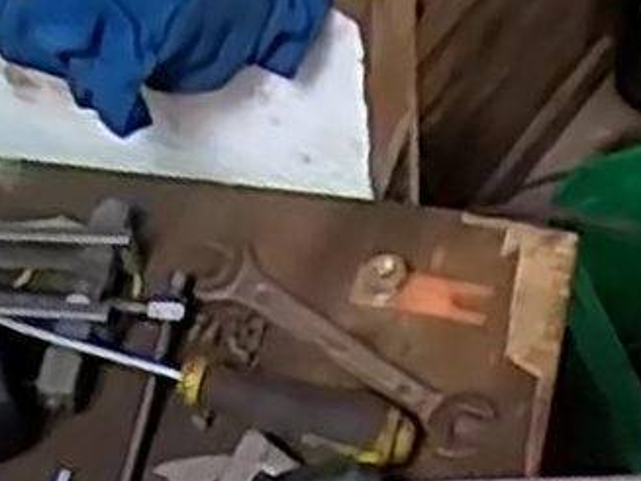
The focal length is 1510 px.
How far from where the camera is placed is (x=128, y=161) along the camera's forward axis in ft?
2.247

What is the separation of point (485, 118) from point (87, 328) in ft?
2.331

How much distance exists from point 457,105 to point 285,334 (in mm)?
639

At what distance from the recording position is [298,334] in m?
0.609

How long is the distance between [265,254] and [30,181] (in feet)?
0.356

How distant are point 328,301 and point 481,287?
0.064 metres

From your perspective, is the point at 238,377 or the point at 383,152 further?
the point at 383,152

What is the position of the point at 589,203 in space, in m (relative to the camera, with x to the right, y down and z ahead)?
(0.202, -0.028, 1.124)

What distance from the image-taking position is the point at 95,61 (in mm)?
592

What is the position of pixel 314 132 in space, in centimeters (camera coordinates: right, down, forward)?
(-0.2, -4.6, 64.3)

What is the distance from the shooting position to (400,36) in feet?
2.046

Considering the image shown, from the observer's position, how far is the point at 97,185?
0.654 m

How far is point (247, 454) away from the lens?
0.570 m

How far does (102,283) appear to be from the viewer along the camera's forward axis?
615 mm

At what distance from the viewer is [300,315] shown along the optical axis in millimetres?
614

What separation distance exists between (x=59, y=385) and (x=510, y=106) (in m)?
0.757

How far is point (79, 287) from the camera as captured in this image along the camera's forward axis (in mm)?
610

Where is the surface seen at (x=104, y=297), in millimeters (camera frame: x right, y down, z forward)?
(-86, 23, 607)

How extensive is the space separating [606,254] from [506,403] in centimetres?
61.7
